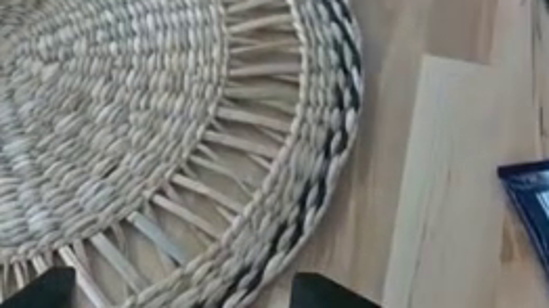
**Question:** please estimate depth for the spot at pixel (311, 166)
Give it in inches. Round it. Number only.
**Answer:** 13

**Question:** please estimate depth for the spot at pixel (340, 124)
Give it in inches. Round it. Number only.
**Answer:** 13

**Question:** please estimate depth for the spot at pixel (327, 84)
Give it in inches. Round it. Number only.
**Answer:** 14

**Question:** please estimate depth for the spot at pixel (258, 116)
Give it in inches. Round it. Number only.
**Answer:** 13

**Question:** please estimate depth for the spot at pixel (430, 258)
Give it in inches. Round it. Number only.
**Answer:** 12

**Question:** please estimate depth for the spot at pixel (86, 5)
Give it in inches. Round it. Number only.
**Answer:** 14

